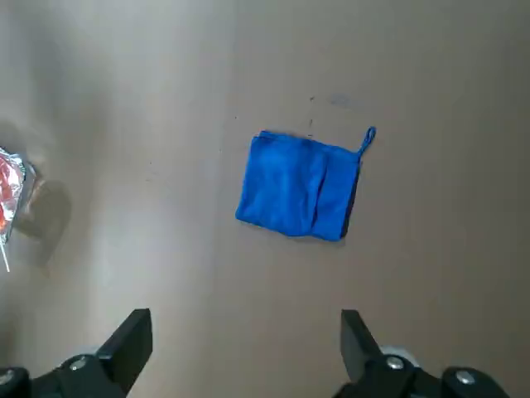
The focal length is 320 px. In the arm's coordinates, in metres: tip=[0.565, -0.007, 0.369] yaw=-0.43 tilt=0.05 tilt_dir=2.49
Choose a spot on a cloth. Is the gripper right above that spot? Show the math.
Cloth: pixel (301, 186)
Spot straight below the gripper: (271, 211)
Error right in the picture ~ 0.045 m
Error up in the picture ~ 0.041 m
Picture right, in the arm's axes = (cos(yaw), sin(yaw)) = (cos(-0.43), sin(-0.43)) = (0.909, -0.417)
Picture up, in the arm's axes = (-sin(yaw), cos(yaw)) = (0.417, 0.909)
Move = error right * picture right + error up * picture up = 0.045 * (0.909, -0.417) + 0.041 * (0.417, 0.909) = (0.058, 0.019) m
New position = tip + move = (0.565, -0.007) + (0.058, 0.019) = (0.623, 0.012) m
Distance to move = sqrt(0.058**2 + 0.019**2) = 0.061 m
Lined up (within 0.02 m)? 0.061 >= 0.02, so no
